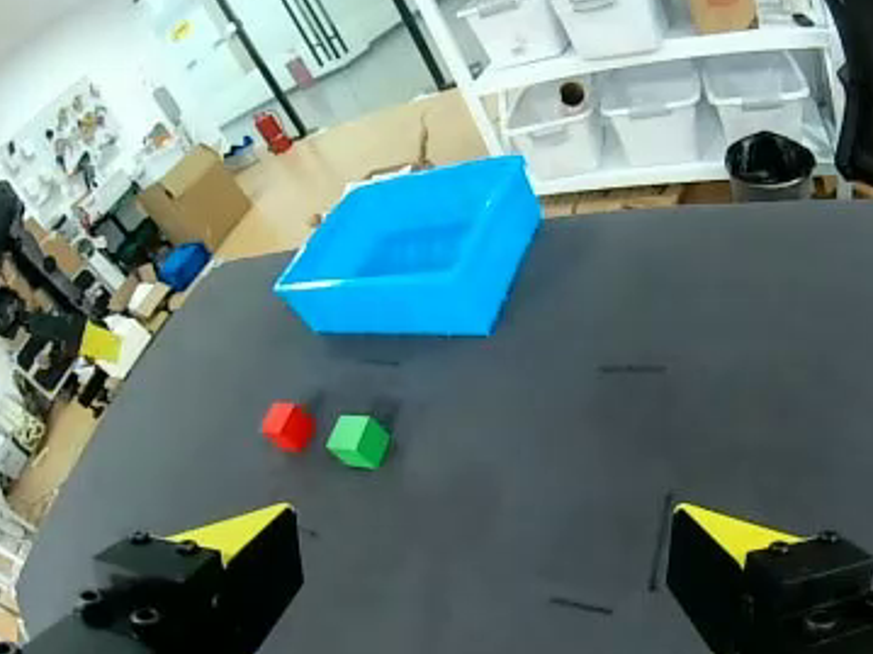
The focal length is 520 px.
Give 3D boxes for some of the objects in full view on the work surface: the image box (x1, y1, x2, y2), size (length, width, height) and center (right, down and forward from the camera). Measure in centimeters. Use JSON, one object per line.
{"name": "green cube", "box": [326, 413, 392, 469], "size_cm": [3.3, 3.0, 2.8], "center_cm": [-5.7, 8.8, 37.7]}

